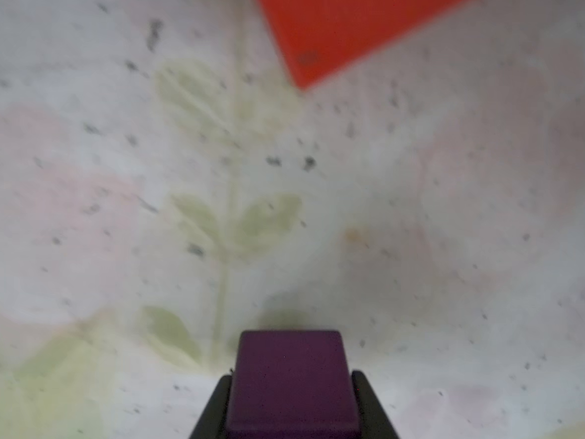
From the wrist camera view, how far is the purple cube near [291, 410] from the fingertips? In mm, please. Return JSON.
Answer:
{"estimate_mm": 20}
